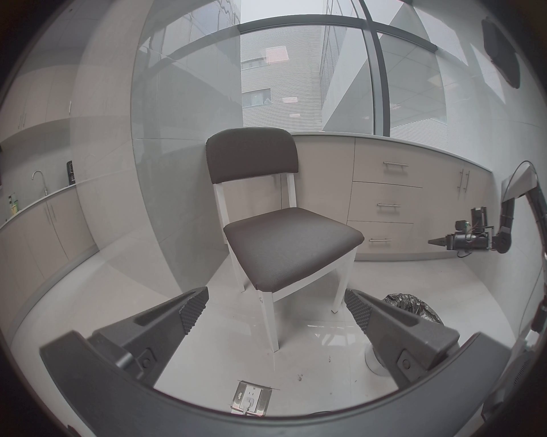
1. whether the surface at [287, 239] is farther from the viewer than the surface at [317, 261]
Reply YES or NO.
YES
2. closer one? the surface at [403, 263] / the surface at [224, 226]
The surface at [224, 226]
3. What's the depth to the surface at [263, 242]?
41.1 centimetres
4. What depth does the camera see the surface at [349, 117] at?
101.6 centimetres
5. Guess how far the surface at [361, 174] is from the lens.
66.3 centimetres
